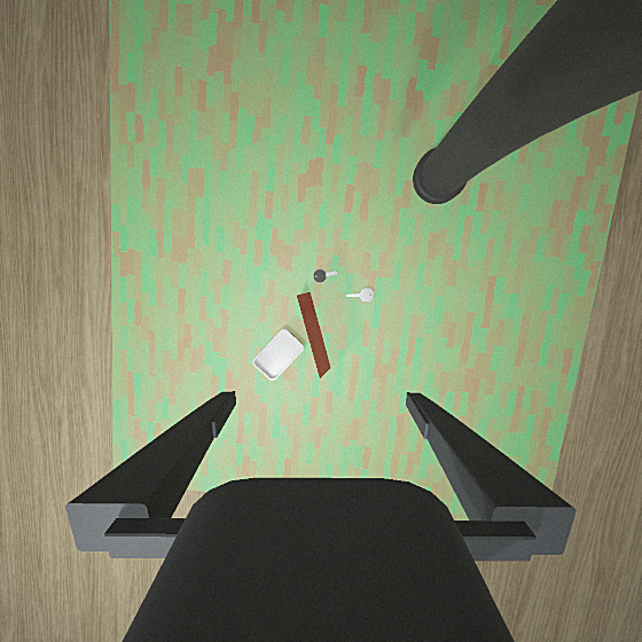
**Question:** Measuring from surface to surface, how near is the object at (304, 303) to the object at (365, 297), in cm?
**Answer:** roughly 6.4 cm

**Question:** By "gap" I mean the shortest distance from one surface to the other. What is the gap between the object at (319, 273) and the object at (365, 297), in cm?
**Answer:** roughly 4.2 cm

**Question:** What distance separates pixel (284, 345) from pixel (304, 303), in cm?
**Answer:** roughly 9.9 cm

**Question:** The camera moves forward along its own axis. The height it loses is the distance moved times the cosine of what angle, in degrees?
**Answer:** roughly 8°

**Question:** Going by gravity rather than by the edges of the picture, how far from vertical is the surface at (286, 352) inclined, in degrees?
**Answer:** roughly 89°

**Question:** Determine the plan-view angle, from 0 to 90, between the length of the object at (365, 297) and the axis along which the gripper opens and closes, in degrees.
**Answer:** roughly 1°

